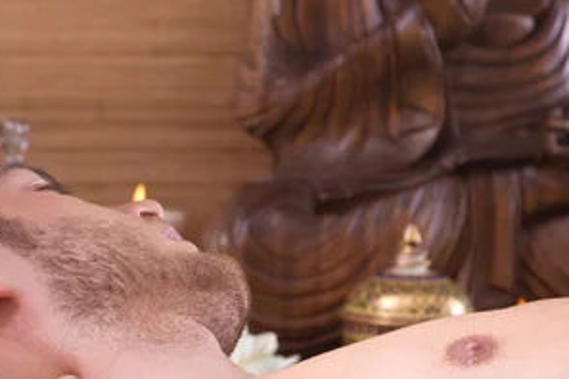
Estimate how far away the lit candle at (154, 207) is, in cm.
215.5
